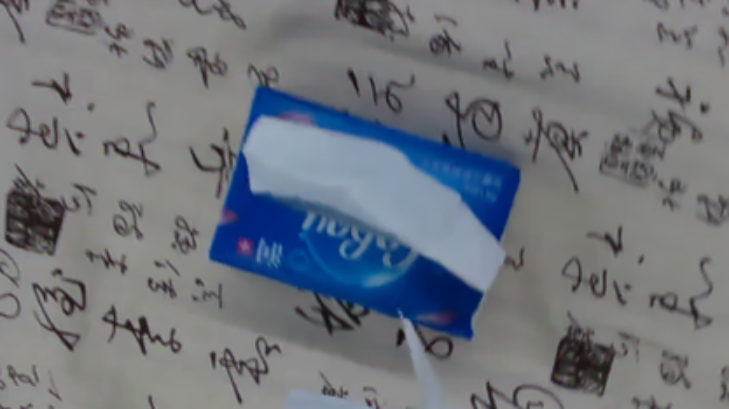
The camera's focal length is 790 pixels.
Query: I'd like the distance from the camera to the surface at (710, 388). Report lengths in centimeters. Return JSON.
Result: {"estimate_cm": 41.0}
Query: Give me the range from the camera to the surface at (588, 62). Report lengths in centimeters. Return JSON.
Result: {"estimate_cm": 41.6}
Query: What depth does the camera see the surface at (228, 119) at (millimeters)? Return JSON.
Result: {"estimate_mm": 446}
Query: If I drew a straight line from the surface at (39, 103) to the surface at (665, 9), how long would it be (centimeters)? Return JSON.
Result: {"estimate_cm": 34.0}
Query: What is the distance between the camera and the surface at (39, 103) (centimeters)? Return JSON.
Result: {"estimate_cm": 45.7}
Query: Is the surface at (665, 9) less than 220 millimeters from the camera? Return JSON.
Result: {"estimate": false}
